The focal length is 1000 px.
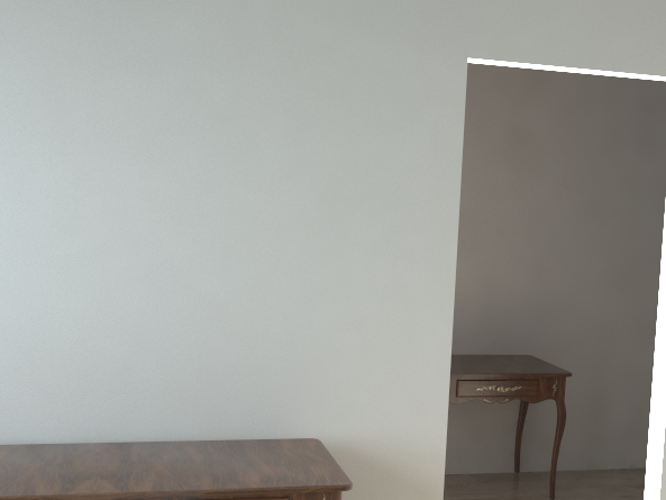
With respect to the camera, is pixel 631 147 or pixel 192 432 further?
pixel 631 147

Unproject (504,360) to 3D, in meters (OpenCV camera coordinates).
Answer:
(0.90, 0.58, 5.18)

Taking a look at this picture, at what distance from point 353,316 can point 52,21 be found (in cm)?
137

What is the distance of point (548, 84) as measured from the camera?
5310mm

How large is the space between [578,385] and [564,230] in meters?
0.88

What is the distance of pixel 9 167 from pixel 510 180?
2.85 metres

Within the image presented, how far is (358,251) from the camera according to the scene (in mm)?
3491

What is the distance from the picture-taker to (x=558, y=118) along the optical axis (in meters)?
5.34

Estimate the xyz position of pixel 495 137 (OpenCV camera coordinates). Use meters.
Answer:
(0.87, -0.60, 5.27)

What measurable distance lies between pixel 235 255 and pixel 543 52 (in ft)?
4.35

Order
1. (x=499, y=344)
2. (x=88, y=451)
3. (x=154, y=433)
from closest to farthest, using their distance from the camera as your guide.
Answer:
(x=88, y=451), (x=154, y=433), (x=499, y=344)

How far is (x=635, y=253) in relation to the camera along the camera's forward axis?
18.0 feet

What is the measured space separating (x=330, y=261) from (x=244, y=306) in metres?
0.33

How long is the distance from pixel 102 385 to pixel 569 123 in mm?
3080

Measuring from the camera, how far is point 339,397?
11.5 feet

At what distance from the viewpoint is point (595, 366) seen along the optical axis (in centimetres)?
549

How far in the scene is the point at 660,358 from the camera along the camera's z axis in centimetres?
384

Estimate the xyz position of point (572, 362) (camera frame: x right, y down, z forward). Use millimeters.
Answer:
(1333, 626, 5453)

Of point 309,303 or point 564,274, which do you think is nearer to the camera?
point 309,303

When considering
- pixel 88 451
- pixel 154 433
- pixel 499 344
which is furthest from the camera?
pixel 499 344

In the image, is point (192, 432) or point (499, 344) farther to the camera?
point (499, 344)

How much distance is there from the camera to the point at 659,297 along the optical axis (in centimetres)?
387

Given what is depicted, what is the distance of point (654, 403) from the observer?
3.88 metres
